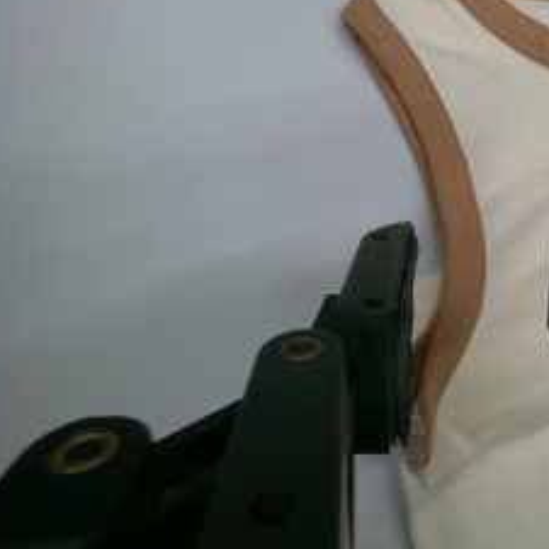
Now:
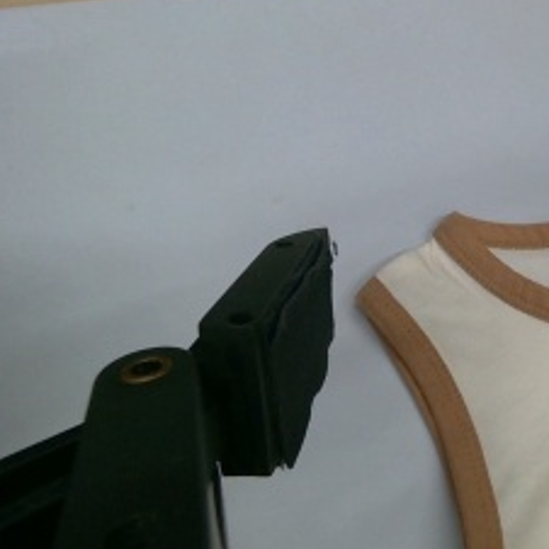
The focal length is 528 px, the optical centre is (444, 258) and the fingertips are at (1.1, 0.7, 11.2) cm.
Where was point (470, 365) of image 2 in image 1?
[462, 93]
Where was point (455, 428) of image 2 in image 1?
[441, 150]
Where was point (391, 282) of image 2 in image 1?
out of view
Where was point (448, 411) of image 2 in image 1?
[435, 134]
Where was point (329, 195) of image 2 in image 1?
out of view
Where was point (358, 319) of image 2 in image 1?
[340, 28]
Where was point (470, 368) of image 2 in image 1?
[462, 95]
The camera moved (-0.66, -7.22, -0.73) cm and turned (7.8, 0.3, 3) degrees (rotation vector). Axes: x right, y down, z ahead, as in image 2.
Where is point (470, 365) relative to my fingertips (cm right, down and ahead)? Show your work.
Match in image 1: (462, 93)
Lens distortion: small
With the camera's turn undone = (462, 93) rotated by (-7.8, -0.3, -3) degrees = (452, 169)
Disparity in y = 169 - 365 = -196 px
Pixels from centre = 169 - 258 = -89 px
Depth = (focal length * move down - pixels from centre * move ahead) / disparity = (528 * (-7.22) - (-89) * (-0.73)) / (-196) = (-3812.16 - 64.97) / (-196) = -3877.13 / (-196) = 19.8 cm
Right of the camera = (x - centre x) * depth / focal length = (470 - 444) * 19.8 / 528 = 1.0 cm
Down from the camera = (y - centre y) * depth / focal length = (365 - 258) * 19.8 / 528 = 4.0 cm
Offset = (right, down, depth) - fingertips = (1.0, 4.0, 19.8) - (1.1, 0.7, 11.2) = (-0.1, 3.3, 8.6) cm
Between the fingers? no
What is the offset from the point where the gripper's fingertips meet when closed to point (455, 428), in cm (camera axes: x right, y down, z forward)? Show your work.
Match in image 1: (441, 150)
Lens distortion: small
With the camera's turn undone = (441, 150) rotated by (-7.8, -0.3, -3) degrees = (435, 224)
Disparity in y = 224 - 428 = -204 px
Pixels from centre = 224 - 258 = -34 px
Depth = (focal length * move down - pixels from centre * move ahead) / disparity = (528 * (-7.22) - (-34) * (-0.73)) / (-204) = (-3812.16 - 24.82) / (-204) = -3836.98 / (-204) = 18.8 cm
Right of the camera = (x - centre x) * depth / focal length = (455 - 444) * 18.8 / 528 = 0.4 cm
Down from the camera = (y - centre y) * depth / focal length = (428 - 258) * 18.8 / 528 = 6.1 cm
Offset = (right, down, depth) - fingertips = (0.4, 6.1, 18.8) - (1.1, 0.7, 11.2) = (-0.7, 5.4, 7.6) cm
Between the fingers? no
